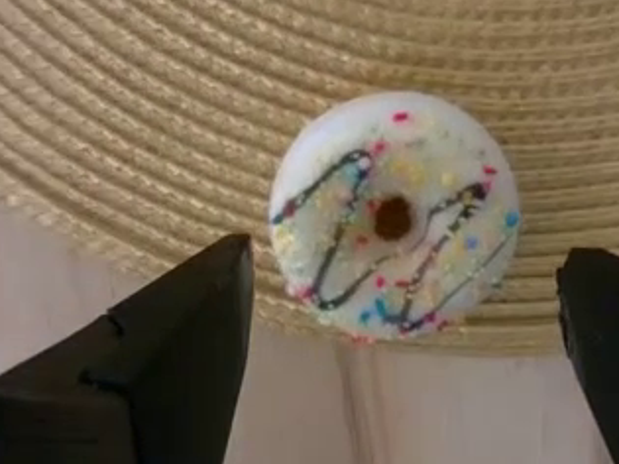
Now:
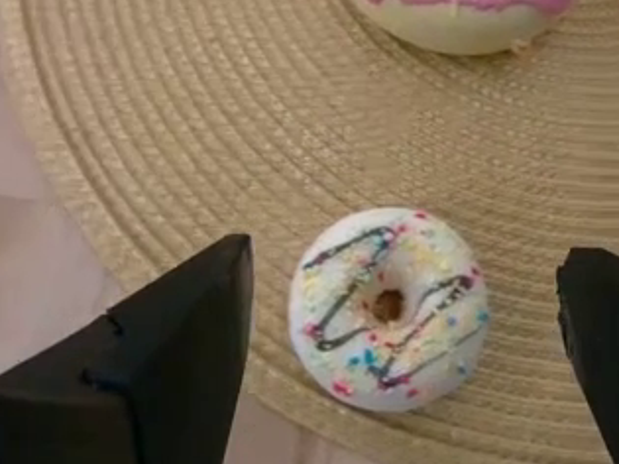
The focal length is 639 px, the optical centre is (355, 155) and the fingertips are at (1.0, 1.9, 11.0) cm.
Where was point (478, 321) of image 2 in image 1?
[505, 229]
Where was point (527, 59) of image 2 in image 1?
out of view
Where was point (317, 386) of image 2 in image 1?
[333, 328]
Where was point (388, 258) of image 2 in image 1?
[372, 187]
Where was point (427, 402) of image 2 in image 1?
[463, 317]
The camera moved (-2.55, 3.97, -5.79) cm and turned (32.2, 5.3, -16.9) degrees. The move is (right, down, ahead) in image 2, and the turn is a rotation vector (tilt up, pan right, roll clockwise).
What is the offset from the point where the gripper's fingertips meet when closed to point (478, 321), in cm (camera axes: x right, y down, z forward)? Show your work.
Match in image 1: (505, 229)
Lens distortion: small
With the camera's turn undone = (505, 229) rotated by (-32.2, -5.3, 16.9) degrees = (378, 706)
Shift in y = 706 - 321 = 385 px
Pixels from centre = 706 - 155 = 551 px
Depth = (focal length × move down - pixels from centre × move ahead) / shift = (639 × 3.97 - 551 × (-5.79)) / 385 = (2536.83 - (-3190.29)) / 385 = 5727.12 / 385 = 14.9 cm
Right of the camera = (x - centre x) × depth / focal length = (478 - 355) × 14.9 / 639 = 2.9 cm
Down from the camera = (y - centre y) × depth / focal length = (321 - 155) × 14.9 / 639 = 3.9 cm
Offset = (right, down, depth) - fingertips = (2.9, 3.9, 14.9) - (1.0, 1.9, 11.0) = (1.9, 2.0, 3.9) cm
If I closed now, would that point be between the fingertips? no
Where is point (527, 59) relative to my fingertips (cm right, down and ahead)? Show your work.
Match in image 1: out of view, so can't triangulate
Depth ≈ 19.6 cm
Right of the camera = (x - centre x) × depth / focal length = (527 - 355) × 19.6 / 639 = 5.3 cm
Down from the camera = (y - centre y) × depth / focal length = (59 - 155) × 19.6 / 639 = -2.9 cm
Offset = (right, down, depth) - fingertips = (5.3, -2.9, 19.6) - (1.0, 1.9, 11.0) = (4.3, -4.8, 8.6) cm
If I closed now, would that point be between the fingertips? no
